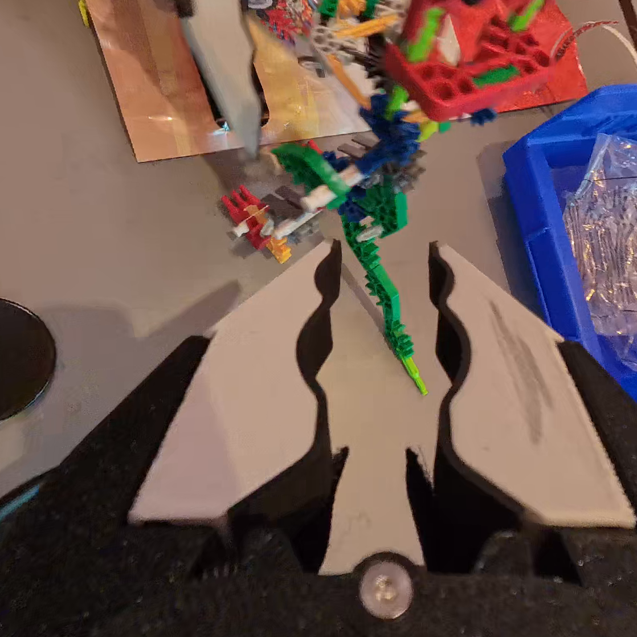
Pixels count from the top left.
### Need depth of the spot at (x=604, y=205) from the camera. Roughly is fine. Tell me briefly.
Looks like 12 in.

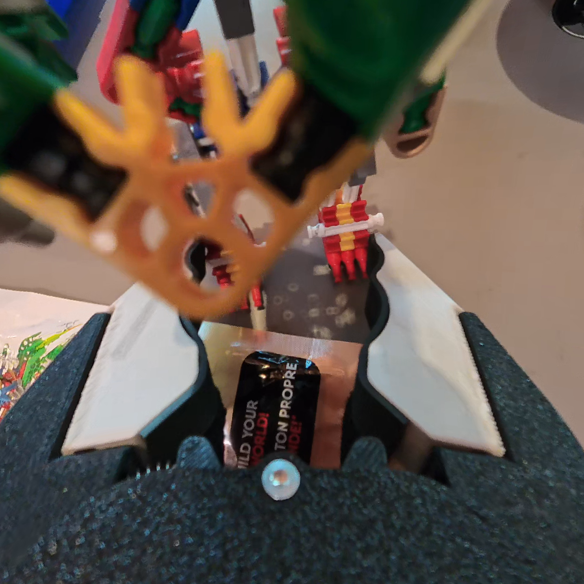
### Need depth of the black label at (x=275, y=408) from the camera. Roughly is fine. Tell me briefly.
Looks like 5 in.

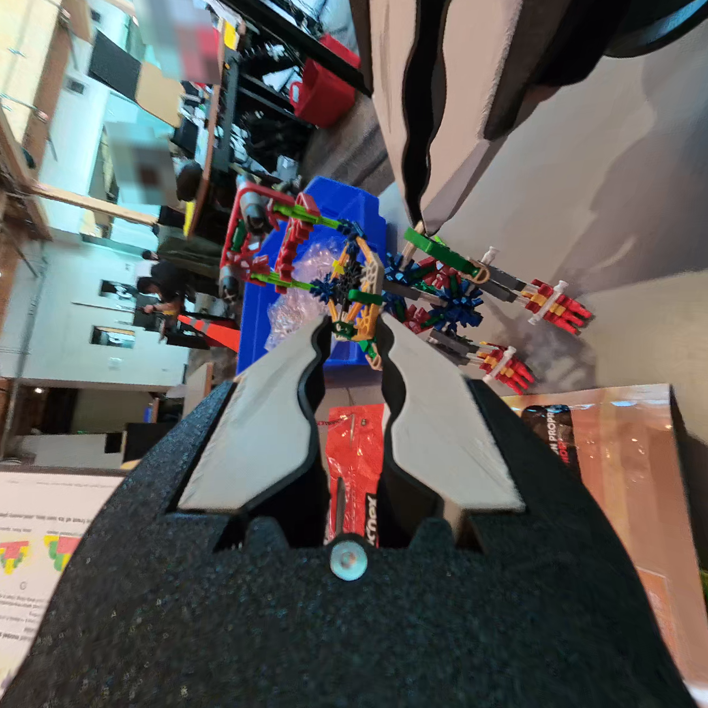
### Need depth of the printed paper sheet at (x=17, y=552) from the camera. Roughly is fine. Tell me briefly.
Looks like 13 in.

